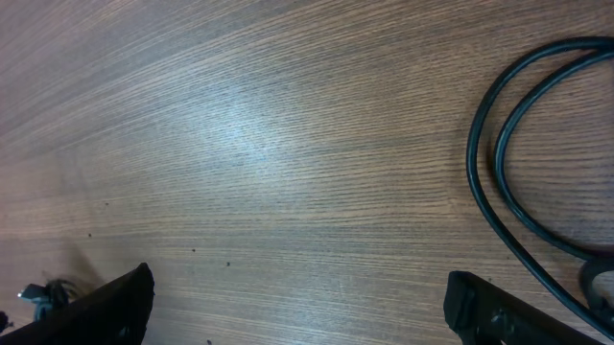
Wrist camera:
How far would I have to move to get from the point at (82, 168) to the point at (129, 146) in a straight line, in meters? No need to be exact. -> Looks like 0.08 meters.
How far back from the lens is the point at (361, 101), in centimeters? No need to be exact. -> Approximately 20 centimeters.
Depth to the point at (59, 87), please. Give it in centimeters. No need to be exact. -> Its depth is about 33 centimeters.
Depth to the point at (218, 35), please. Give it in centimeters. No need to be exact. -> The camera is 24 centimeters from the point at (218, 35).
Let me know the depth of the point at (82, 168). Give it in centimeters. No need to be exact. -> About 34 centimeters.
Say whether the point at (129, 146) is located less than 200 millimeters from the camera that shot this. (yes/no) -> No
